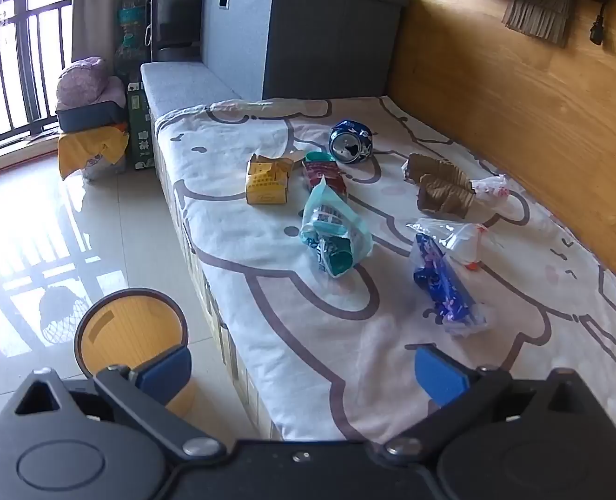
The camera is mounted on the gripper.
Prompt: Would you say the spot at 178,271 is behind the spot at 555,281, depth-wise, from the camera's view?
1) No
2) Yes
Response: 2)

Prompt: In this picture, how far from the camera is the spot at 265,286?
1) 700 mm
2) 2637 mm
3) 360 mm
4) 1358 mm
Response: 3)

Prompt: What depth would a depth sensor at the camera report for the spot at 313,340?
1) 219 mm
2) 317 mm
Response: 2)

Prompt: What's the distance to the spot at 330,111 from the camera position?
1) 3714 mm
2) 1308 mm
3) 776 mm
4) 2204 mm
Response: 3)

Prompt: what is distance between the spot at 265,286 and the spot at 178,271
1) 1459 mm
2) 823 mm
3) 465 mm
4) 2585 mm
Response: 2)

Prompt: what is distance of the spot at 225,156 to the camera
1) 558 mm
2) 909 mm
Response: 1)

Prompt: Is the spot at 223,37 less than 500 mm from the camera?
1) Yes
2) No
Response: 2)

